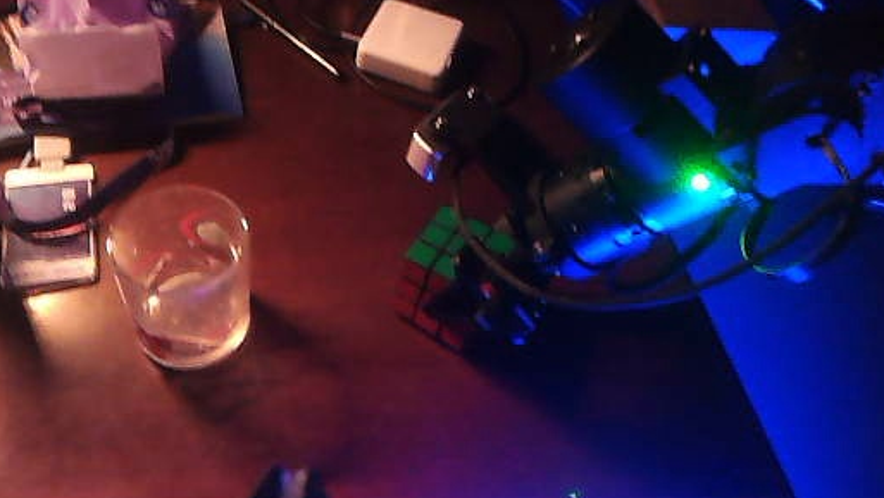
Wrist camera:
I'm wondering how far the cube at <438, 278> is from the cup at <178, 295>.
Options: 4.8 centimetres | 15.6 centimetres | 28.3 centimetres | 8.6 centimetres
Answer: 15.6 centimetres
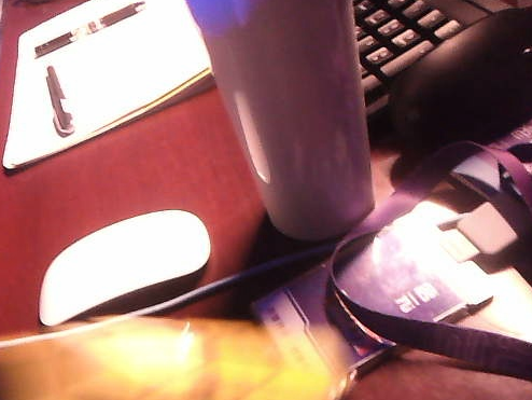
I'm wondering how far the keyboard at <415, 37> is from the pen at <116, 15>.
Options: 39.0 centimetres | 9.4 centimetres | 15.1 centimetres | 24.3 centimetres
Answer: 39.0 centimetres
